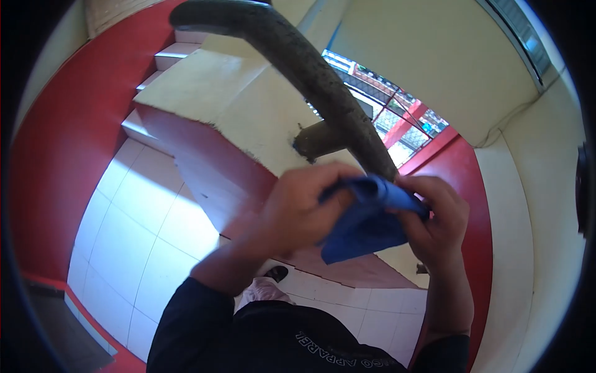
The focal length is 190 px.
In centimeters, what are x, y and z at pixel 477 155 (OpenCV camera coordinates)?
(262.6, -51.9, 184.3)

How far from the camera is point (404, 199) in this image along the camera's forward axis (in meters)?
0.150

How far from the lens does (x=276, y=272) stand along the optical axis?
1.287 m

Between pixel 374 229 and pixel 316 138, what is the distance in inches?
6.47

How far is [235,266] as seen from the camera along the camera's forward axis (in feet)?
0.769

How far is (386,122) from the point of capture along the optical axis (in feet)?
16.736

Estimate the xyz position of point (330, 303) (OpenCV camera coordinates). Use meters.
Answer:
(0.296, 1.076, 1.568)

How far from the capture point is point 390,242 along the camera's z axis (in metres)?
0.221

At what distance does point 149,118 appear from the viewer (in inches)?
9.11

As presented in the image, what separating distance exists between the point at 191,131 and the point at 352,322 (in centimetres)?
212.1

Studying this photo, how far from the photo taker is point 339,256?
295 millimetres

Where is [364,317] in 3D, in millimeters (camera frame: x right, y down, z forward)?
(721, 1414, 1688)

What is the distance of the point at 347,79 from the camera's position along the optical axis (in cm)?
286.0

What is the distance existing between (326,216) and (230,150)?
0.544 ft

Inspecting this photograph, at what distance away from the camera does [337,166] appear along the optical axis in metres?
0.175
